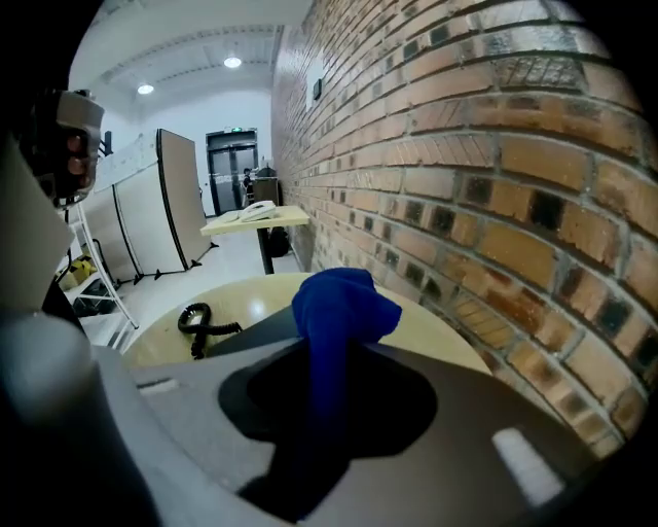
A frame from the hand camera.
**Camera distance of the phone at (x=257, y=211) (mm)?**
806 millimeters.

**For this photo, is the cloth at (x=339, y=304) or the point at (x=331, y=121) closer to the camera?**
The cloth at (x=339, y=304).

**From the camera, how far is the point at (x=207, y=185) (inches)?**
155.5 inches.

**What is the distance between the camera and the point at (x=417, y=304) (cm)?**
31.0 centimeters.

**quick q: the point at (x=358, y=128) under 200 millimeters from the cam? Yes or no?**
No.

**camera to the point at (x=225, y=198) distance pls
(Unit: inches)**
176.2 inches.

